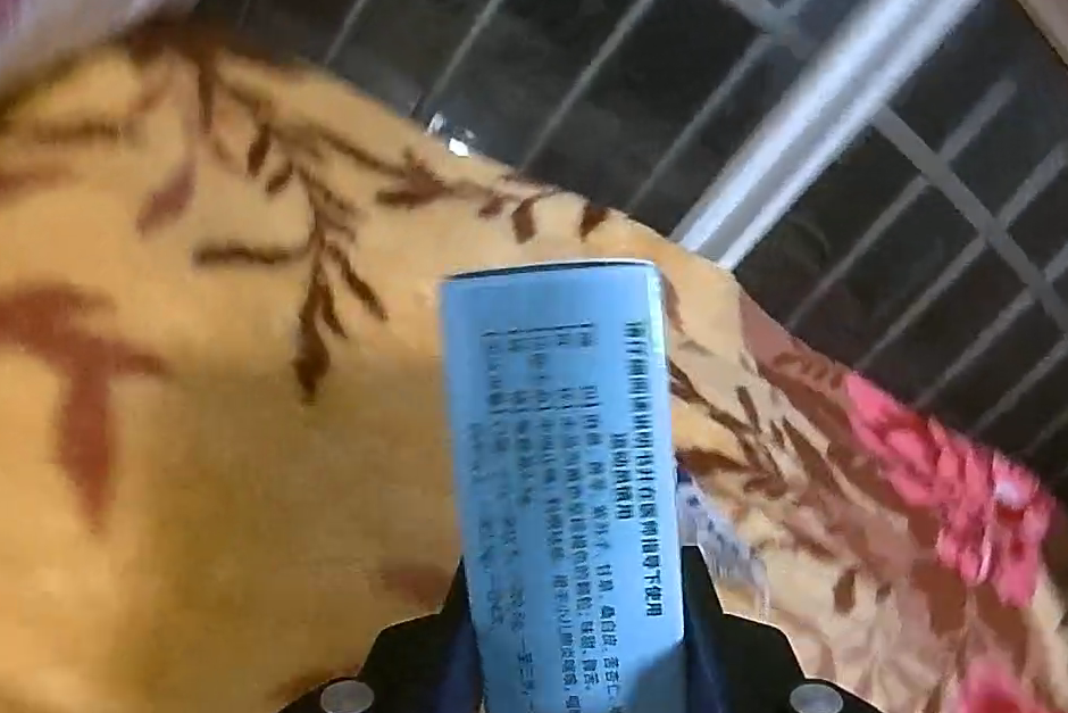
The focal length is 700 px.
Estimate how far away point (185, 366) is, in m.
0.212
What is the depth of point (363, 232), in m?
0.340
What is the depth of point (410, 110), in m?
0.610
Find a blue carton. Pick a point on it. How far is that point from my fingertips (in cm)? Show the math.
Where the fingertips would meet: at (584, 586), depth: about 13.1 cm
Blue carton: at (568, 631), depth: about 9.8 cm
Forward = object depth - fingertip depth = 9.8 - 13.1 = -3.3 cm
Right of the fingertips: about -0.2 cm
Down from the fingertips: about -0.2 cm
Straight-line distance = sqrt(forward^2 + right^2 + down^2) = sqrt((-3.3)^2 + (-0.2)^2 + (-0.2)^2) = 3.3 cm
